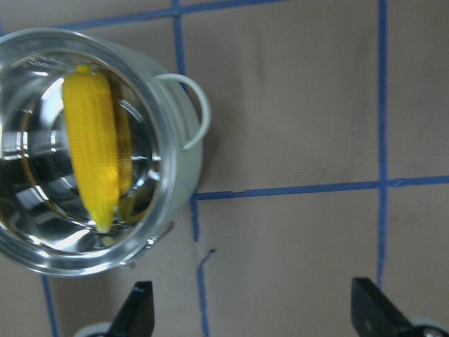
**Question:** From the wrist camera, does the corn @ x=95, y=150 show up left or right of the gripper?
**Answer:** Left.

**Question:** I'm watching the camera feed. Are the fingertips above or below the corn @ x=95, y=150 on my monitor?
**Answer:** Below.

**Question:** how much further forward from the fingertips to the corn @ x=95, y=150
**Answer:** 19.3 cm.

